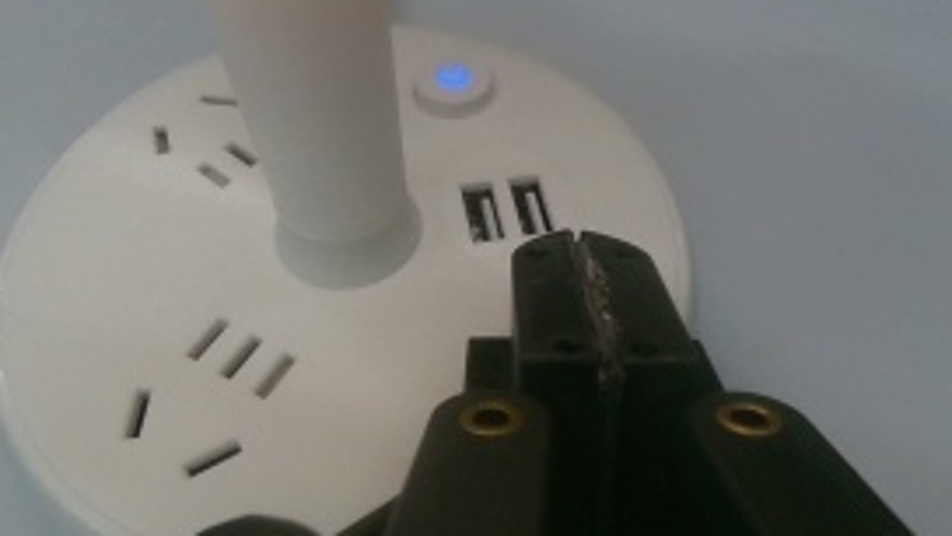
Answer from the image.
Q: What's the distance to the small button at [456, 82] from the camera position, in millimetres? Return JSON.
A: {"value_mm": 150}
